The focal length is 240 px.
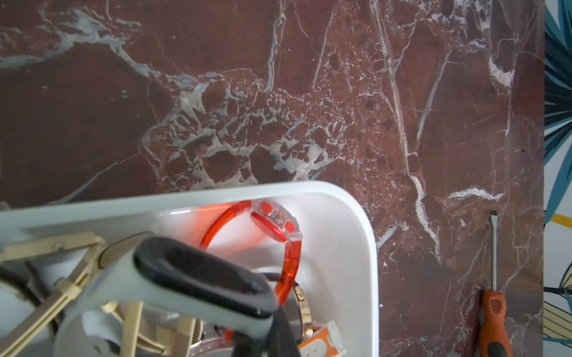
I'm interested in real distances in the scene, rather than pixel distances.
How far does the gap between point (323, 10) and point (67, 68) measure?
188 mm

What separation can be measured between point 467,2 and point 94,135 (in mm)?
402

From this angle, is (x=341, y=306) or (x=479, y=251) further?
(x=479, y=251)

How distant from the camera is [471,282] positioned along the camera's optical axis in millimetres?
337

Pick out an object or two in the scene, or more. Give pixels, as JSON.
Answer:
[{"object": "storage box", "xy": [255, 188]}, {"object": "white-strap watch", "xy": [202, 275]}]

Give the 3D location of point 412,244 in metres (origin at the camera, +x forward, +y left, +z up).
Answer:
(0.275, -0.135, -0.067)

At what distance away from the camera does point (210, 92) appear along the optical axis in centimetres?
16.2

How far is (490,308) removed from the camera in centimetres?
33.8

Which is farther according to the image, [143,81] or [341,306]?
[341,306]

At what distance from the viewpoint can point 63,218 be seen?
0.247ft

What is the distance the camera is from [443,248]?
304 mm

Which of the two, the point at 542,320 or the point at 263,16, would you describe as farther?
the point at 542,320

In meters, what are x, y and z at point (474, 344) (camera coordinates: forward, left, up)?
(0.350, -0.253, -0.211)

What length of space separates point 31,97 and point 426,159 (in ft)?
1.087

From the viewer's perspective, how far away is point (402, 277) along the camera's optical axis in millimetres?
271

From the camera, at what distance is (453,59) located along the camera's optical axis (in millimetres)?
295

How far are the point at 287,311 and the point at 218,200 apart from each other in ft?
0.428

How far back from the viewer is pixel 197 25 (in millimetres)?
156
